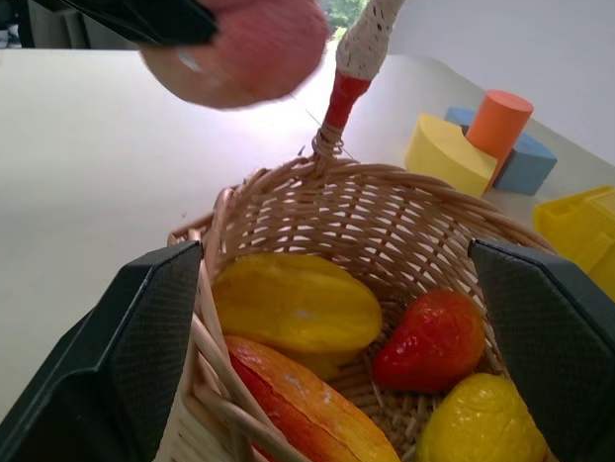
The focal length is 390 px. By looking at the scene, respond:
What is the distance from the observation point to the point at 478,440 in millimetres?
166

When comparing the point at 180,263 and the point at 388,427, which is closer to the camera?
the point at 180,263

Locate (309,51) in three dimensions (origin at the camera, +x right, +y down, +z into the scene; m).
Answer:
(0.001, -0.059, 0.129)

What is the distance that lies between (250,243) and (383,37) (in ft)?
0.41

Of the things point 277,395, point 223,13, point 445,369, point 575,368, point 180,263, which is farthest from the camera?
point 445,369

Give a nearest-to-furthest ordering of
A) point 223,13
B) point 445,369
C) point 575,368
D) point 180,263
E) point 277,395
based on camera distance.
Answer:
1. point 575,368
2. point 180,263
3. point 223,13
4. point 277,395
5. point 445,369

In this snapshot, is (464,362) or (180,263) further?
(464,362)

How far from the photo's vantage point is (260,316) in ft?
0.63

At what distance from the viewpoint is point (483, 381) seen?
0.629 feet

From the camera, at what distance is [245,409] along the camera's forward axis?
3.99 inches

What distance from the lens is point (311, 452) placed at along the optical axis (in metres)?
0.14

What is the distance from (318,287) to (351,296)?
0.02m

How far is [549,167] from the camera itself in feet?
1.40

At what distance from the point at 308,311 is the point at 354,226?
7.2 cm

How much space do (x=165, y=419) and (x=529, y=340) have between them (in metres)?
0.07

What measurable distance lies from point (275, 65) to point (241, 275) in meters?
0.11

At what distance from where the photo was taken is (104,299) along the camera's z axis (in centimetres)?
6.5

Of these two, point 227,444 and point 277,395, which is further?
point 277,395

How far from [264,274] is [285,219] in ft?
0.14

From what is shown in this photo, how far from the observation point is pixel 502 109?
38.0 centimetres

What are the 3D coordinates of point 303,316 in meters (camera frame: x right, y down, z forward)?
(-0.002, 0.042, 0.196)

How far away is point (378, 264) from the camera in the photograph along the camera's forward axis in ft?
0.87

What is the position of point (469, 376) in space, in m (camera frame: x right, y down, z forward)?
(0.083, 0.075, 0.202)
